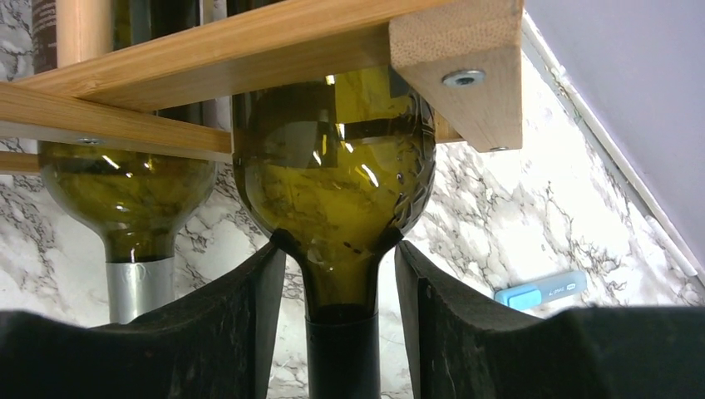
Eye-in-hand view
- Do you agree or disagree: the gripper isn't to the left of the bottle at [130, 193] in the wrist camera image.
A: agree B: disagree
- A
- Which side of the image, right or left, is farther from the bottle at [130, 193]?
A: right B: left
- A
